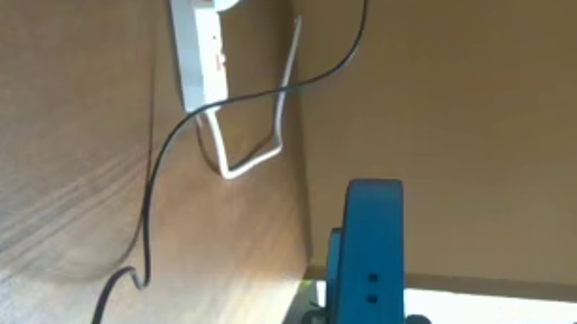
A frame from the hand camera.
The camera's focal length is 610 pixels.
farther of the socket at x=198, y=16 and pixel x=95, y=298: the socket at x=198, y=16
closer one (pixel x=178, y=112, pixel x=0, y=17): pixel x=0, y=17
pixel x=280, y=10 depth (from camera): 91 centimeters
